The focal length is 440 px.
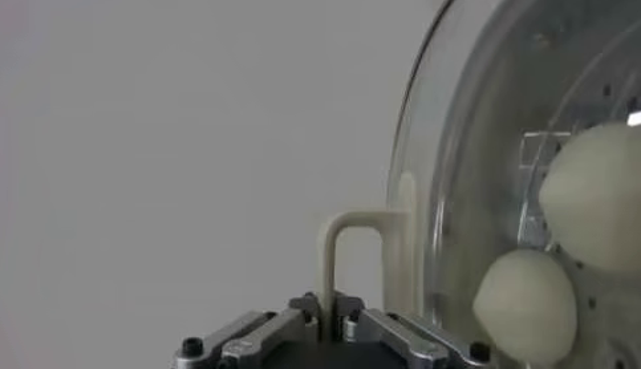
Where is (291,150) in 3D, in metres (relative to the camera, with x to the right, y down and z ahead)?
(-0.037, -0.042, 0.543)

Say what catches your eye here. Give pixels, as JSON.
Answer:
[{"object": "glass", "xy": [624, 197]}]

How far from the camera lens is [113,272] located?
20.75 inches

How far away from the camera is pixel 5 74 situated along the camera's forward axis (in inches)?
20.44

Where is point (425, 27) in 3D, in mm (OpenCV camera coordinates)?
(131, -196, 553)

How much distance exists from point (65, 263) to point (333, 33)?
435 millimetres

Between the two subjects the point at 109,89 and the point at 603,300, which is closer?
the point at 603,300

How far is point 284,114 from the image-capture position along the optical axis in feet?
1.785

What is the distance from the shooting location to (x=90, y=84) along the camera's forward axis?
0.526m

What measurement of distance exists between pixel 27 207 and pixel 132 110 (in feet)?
0.569

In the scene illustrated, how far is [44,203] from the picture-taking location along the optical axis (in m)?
0.519

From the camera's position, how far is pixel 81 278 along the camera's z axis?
523 millimetres

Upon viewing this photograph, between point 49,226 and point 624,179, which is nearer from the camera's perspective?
point 624,179

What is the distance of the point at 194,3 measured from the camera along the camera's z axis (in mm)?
539

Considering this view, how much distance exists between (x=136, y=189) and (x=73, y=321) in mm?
179

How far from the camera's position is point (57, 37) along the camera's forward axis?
1.725ft

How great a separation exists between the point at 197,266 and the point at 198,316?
61mm

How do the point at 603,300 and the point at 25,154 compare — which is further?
the point at 25,154
